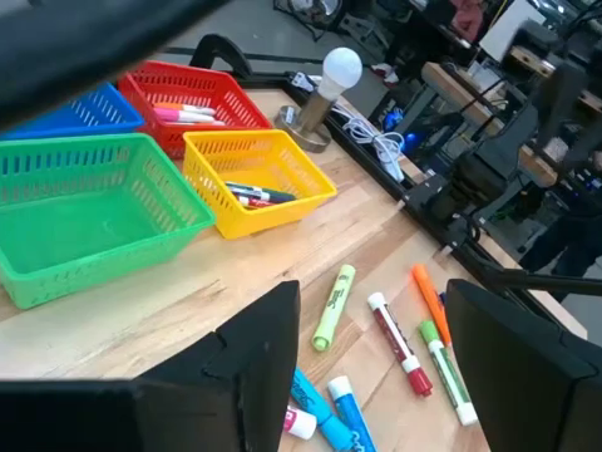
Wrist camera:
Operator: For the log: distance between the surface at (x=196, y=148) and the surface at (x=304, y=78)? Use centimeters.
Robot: Around 41.2 cm
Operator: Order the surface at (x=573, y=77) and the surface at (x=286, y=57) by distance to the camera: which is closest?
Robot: The surface at (x=573, y=77)
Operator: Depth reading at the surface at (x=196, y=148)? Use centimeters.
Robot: Around 41.1 cm
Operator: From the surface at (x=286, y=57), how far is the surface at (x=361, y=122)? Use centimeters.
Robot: Around 286.6 cm
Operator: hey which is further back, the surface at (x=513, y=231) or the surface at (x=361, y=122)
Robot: The surface at (x=513, y=231)
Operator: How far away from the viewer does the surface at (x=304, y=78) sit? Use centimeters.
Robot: Around 75.6 cm
